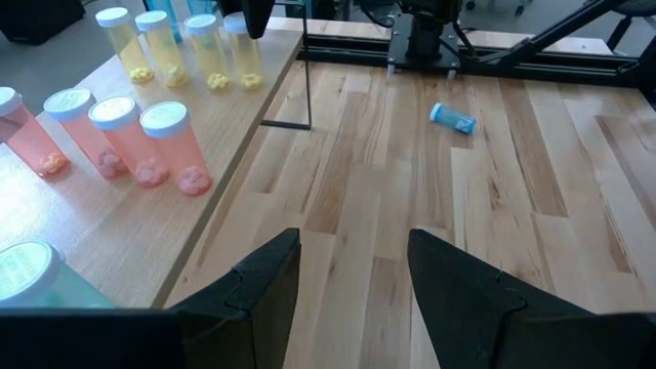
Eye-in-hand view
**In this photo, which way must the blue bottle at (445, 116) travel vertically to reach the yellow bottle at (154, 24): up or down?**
up

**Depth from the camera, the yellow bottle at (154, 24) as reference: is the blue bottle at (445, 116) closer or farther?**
farther

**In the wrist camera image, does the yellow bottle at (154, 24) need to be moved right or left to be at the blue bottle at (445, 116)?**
right

